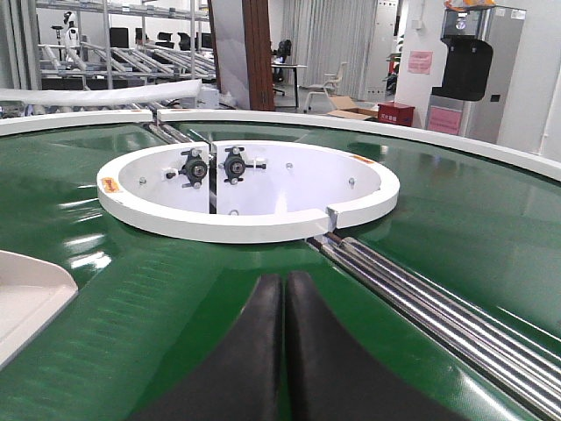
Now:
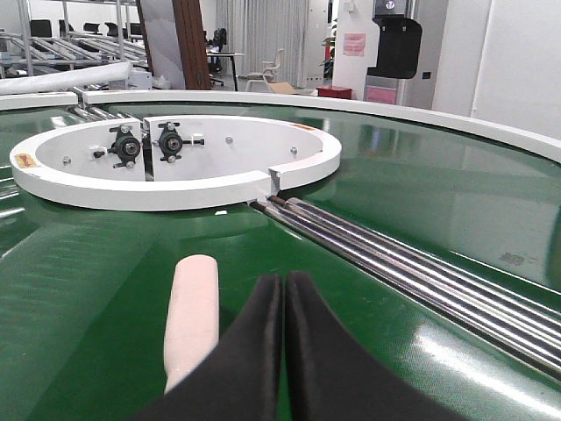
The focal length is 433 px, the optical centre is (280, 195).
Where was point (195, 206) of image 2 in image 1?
[257, 241]
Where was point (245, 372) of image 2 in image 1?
on the gripper
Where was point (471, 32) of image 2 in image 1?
[546, 55]
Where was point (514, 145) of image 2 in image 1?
out of view
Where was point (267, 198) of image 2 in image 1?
[324, 234]
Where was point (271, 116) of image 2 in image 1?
[331, 141]
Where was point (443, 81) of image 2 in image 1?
[513, 104]
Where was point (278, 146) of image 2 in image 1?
[336, 176]
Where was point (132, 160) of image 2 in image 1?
[199, 182]
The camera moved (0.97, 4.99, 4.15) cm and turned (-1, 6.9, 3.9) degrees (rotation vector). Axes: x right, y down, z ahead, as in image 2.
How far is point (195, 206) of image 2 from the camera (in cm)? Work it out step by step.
Match in image 1: (257, 241)
Lens distortion: small
With the camera's turn undone = (257, 241) rotated by (1, -6.9, -3.9) degrees = (207, 237)
Shift in y = 237 − 206 = 31 px
Pixels from centre = 237 − 195 = 42 px
Depth = (focal length × move down − pixels from centre × move ahead) ÷ shift = (433 × 4.99 − 42 × 4.15) ÷ 31 = (2160.67 − 174.3) ÷ 31 = 1986.37 ÷ 31 = 64.1 cm
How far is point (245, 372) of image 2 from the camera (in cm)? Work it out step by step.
Match in image 1: it moves with the camera, so can't triangulate
Estimated depth ≈ 7.1 cm
